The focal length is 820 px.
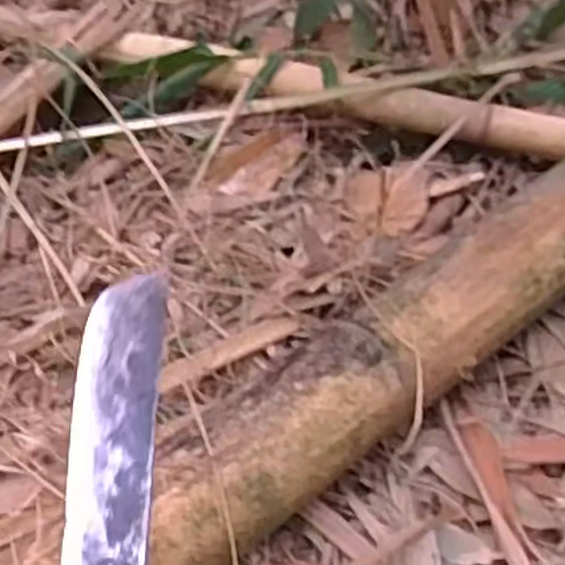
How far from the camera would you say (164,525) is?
621 mm

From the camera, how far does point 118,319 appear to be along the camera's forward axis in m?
0.39

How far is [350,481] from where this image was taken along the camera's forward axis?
2.617 feet

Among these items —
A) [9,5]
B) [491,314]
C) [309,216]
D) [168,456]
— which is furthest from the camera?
[9,5]

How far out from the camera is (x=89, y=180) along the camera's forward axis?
98.4 centimetres

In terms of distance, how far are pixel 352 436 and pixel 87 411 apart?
37.9 centimetres

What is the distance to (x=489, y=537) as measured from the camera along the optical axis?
29.07 inches

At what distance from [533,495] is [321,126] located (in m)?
0.49

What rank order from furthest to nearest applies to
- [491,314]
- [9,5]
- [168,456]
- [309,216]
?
[9,5]
[309,216]
[491,314]
[168,456]

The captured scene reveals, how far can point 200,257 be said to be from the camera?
894 millimetres

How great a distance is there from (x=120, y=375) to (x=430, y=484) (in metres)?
0.49

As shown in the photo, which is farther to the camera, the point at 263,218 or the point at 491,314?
the point at 263,218

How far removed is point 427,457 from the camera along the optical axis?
793mm

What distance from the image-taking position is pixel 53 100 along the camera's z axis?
917 mm

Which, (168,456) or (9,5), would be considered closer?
(168,456)

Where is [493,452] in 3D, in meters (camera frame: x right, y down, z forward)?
(0.189, 0.156, 0.775)

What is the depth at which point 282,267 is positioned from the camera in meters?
0.90

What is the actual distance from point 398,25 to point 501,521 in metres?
0.78

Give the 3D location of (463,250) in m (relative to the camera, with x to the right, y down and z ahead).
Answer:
(0.168, -0.029, 0.819)

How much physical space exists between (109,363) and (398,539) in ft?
1.40

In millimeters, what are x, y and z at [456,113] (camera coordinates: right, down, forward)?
(193, -190, 986)

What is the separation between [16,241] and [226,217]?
0.24m
